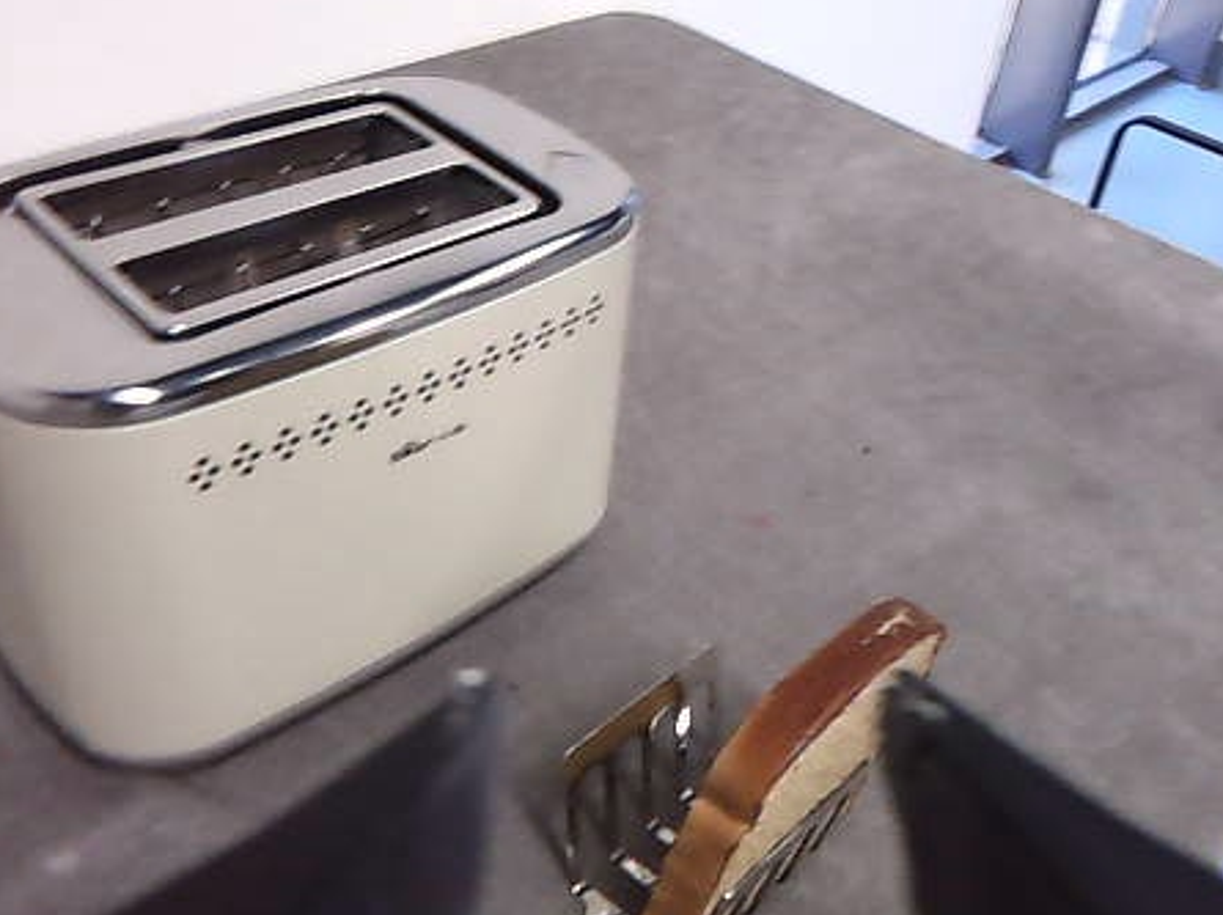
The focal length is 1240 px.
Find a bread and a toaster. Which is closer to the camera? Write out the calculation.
Bread: pixel (781, 765), depth ≈ 33.9 cm
Toaster: pixel (262, 449), depth ≈ 38.6 cm
Comparison: 33.9 < 38.6
Closer to the camera: bread
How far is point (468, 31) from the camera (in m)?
1.01
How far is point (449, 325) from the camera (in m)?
0.41
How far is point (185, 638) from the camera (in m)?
0.41
